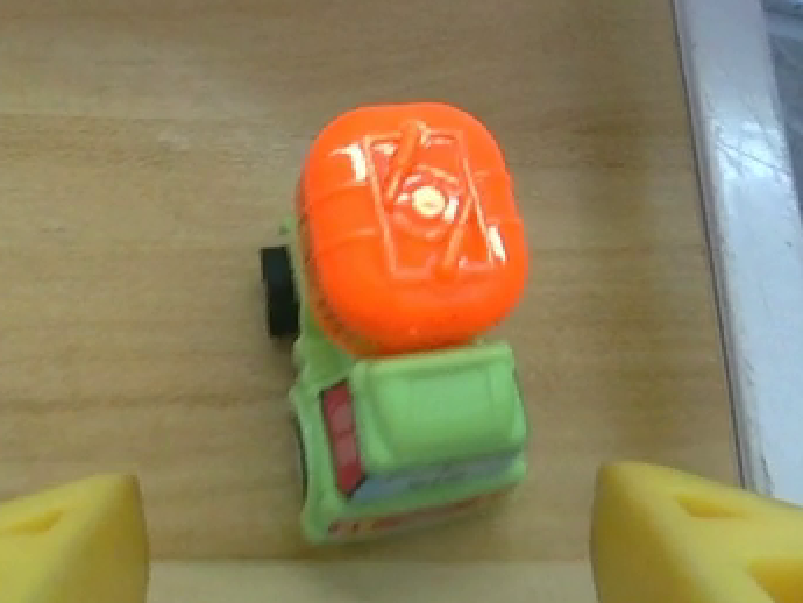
Q1. Which should a helper touch first if told to work through the objects from left to right in this photo, the orange-top car seen at (403,320) or the white frame rail seen at (729,75)?
A1. the orange-top car

Q2. Suppose the camera faces due south. Is the orange-top car seen at (403,320) on the east or west side of the white frame rail seen at (729,75)?
A2. east

